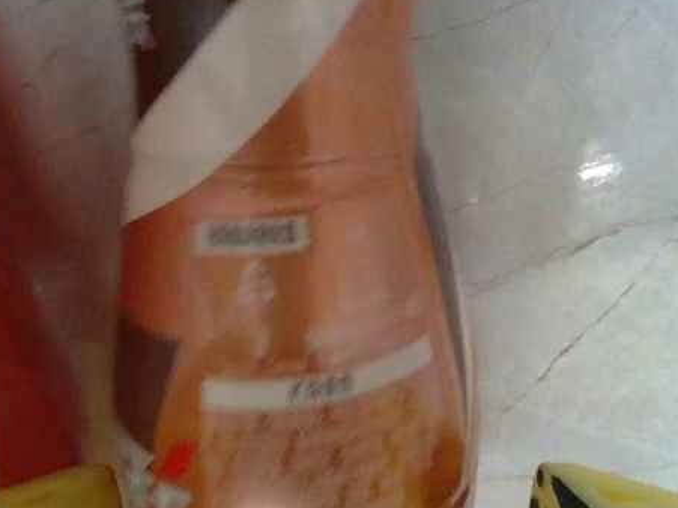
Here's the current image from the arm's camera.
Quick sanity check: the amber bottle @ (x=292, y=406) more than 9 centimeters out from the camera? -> no
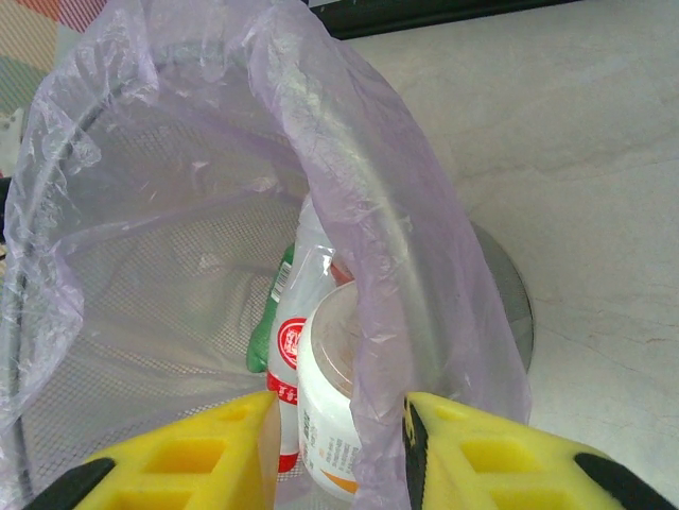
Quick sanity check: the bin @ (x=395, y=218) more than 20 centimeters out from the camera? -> no
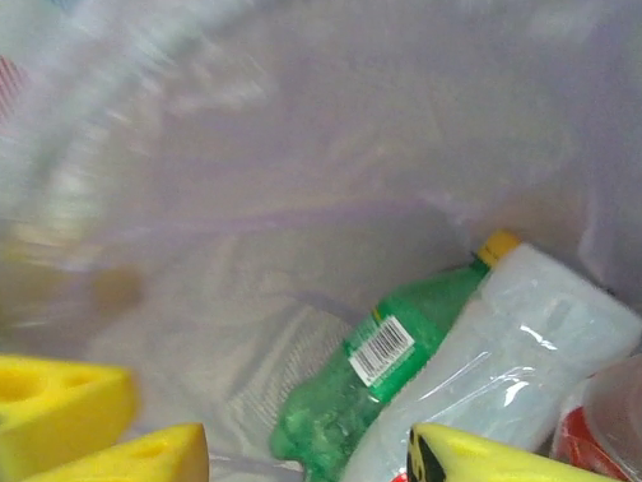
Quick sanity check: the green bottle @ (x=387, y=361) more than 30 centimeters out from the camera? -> no
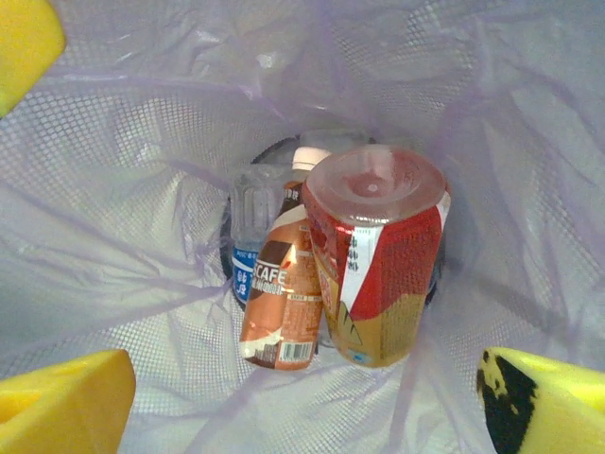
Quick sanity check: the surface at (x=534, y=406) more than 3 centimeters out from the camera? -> yes
